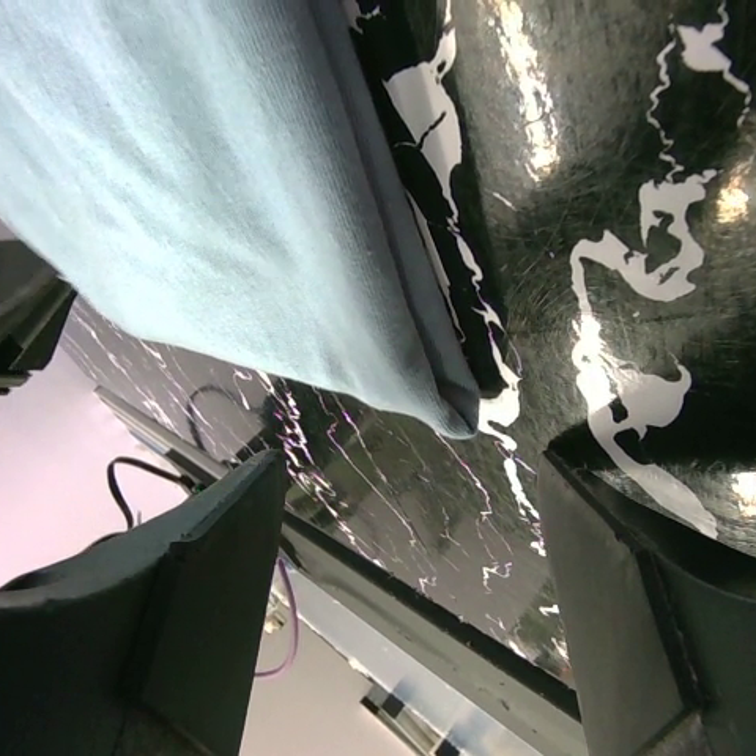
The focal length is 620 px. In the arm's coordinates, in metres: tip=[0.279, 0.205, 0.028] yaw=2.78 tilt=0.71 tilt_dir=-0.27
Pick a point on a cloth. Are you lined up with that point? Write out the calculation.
Cloth: pixel (188, 153)
Spot straight below the gripper: (468, 404)
Error right in the picture ≈ -0.054 m
Error up in the picture ≈ 0.063 m
Picture right, in the arm's axes = (cos(yaw), sin(yaw)) = (cos(2.78), sin(2.78)) = (-0.935, 0.354)
Picture up, in the arm's axes = (-sin(yaw), cos(yaw)) = (-0.354, -0.935)
Move = error right × picture right + error up × picture up = -0.054 × (-0.935, 0.354) + 0.063 × (-0.354, -0.935) = (0.028, -0.078) m
Goal = tip + move = (0.279, 0.205) + (0.028, -0.078) = (0.307, 0.127) m
Distance to move = √(0.028² + (-0.078)²) = 0.083 m
Lined up (within 0.02 m)? 0.083 ≥ 0.02, so no
